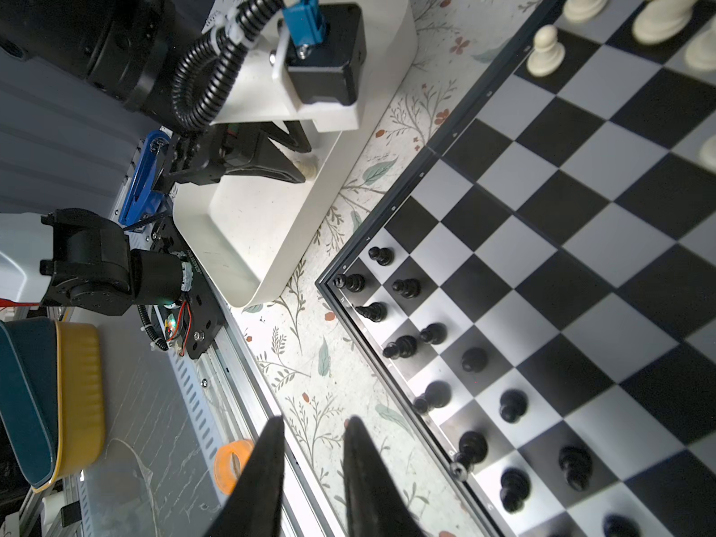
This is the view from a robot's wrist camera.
Estimate the distance from the camera to the spot at pixel <134, 418>. (Unit: centimetres) Answer: 40.2 centimetres
If you measured straight from the spot at pixel <523, 509> to the spot at pixel <218, 482> with a ruler, what would you get (centimetres)? Answer: 24.9 centimetres
distance camera the spot at pixel <523, 509>
(Unit: centimetres) Answer: 16.8 centimetres
